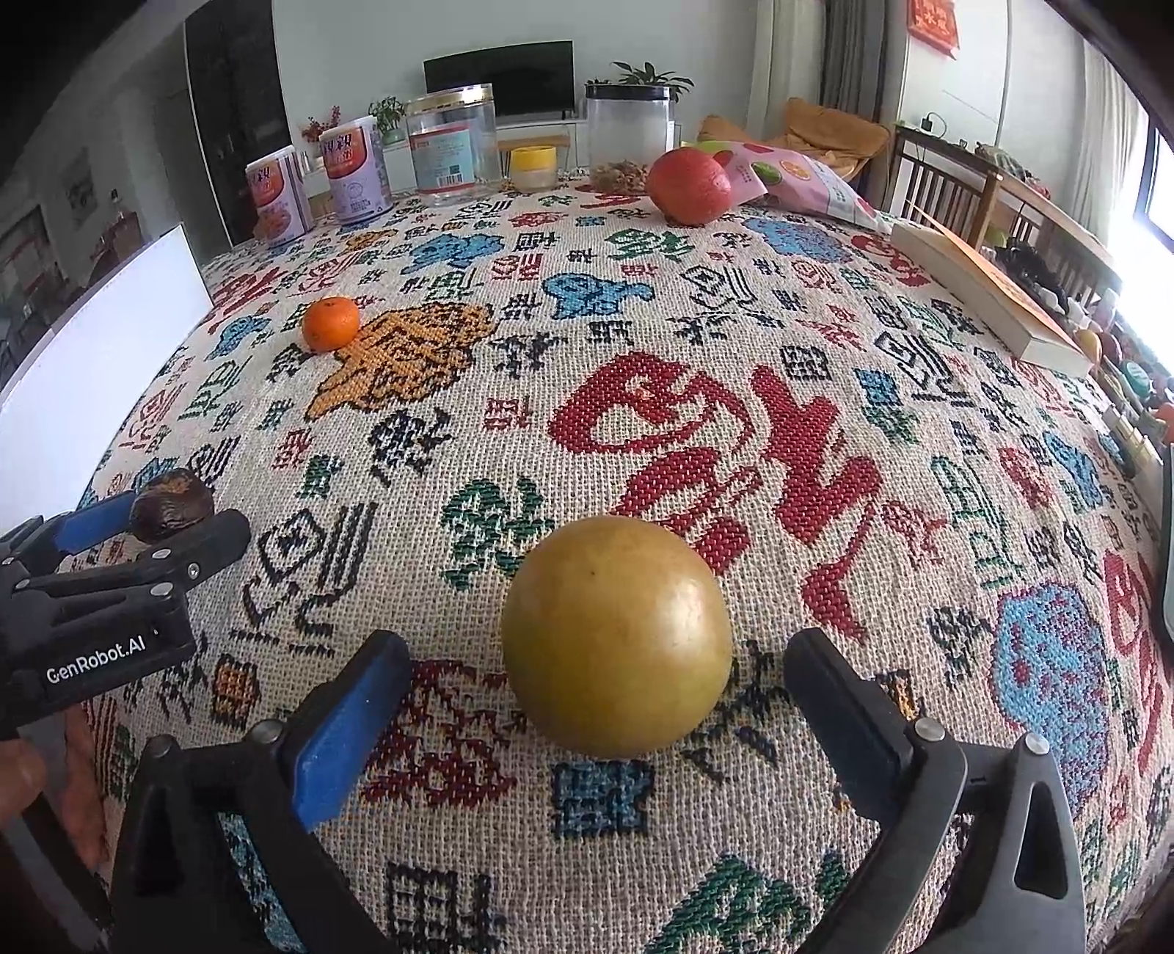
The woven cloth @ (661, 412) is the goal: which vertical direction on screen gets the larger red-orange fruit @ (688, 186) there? down
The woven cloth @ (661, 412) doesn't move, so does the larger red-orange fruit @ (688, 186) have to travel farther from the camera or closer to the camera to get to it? closer
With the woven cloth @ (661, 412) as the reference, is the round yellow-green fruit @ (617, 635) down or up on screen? down
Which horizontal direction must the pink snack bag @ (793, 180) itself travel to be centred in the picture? left
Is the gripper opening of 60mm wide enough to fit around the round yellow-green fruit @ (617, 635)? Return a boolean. true
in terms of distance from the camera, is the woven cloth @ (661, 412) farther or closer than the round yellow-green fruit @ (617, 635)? farther
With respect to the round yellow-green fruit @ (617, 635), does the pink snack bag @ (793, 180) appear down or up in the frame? up
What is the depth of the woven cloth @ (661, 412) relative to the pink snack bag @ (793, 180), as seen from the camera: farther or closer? closer
